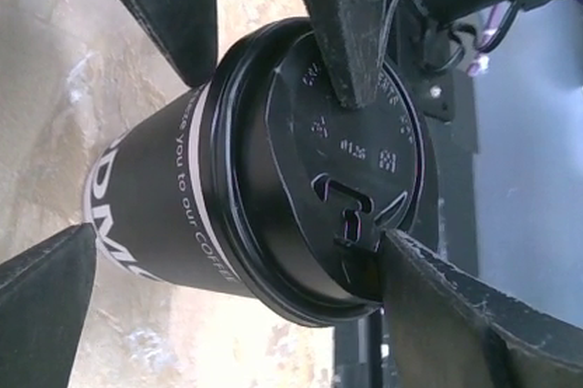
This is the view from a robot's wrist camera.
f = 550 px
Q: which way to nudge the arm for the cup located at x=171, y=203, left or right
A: Left, I think.
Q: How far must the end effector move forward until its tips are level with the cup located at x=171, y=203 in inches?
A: Still 0.4 in.
